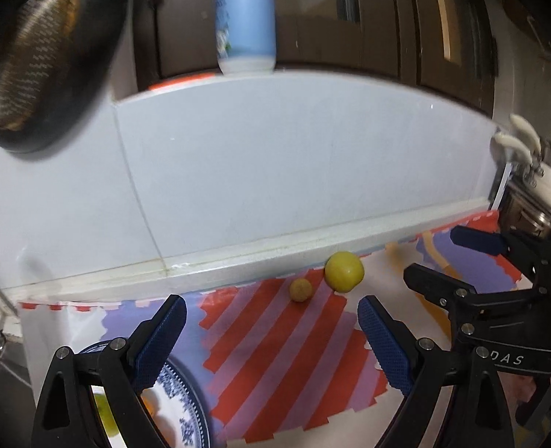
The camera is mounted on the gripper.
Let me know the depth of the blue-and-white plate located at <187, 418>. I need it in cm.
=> 13.6
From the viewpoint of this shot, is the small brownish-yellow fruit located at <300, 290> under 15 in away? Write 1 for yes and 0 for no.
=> 1
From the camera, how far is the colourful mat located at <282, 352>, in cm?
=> 20.9
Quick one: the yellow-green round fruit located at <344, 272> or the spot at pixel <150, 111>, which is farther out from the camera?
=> yellow-green round fruit located at <344, 272>
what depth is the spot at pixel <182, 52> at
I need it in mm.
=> 186
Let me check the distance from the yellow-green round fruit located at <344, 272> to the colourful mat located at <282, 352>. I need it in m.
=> 0.115
